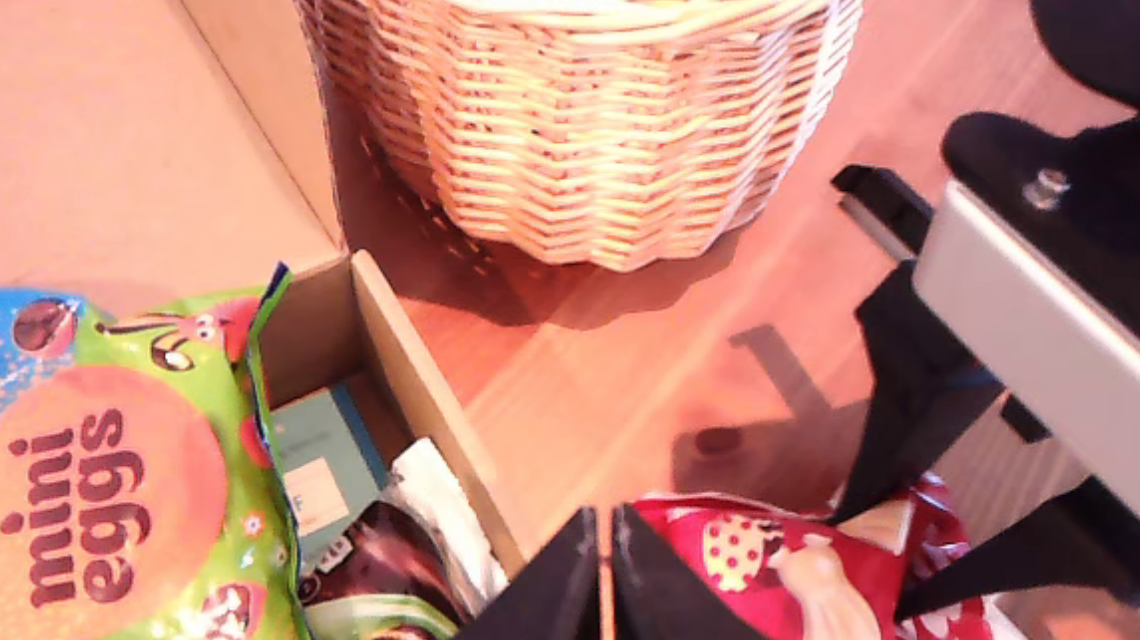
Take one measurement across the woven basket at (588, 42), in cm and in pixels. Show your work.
Physical size ≈ 16.8 cm
Edges: (327, 59), (844, 59)
Size in the image = 844 - 327 = 517 px
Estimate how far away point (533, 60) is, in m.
0.244
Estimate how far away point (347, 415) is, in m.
0.295
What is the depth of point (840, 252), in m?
0.359
